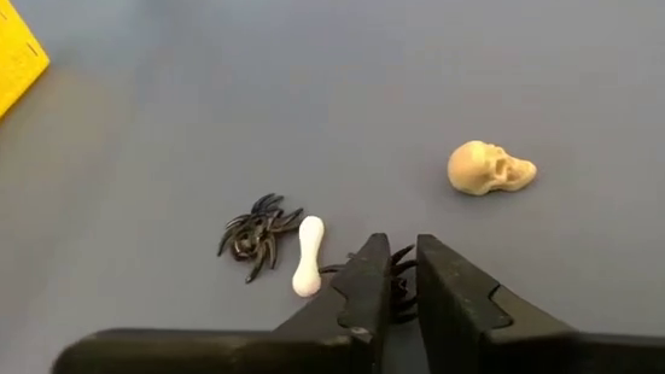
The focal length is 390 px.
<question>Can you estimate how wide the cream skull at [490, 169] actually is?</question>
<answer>0.5 in</answer>
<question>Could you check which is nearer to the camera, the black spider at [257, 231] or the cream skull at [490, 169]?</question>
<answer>the cream skull</answer>
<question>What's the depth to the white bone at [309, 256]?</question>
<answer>4.8 in</answer>
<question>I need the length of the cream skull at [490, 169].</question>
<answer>1.0 in</answer>
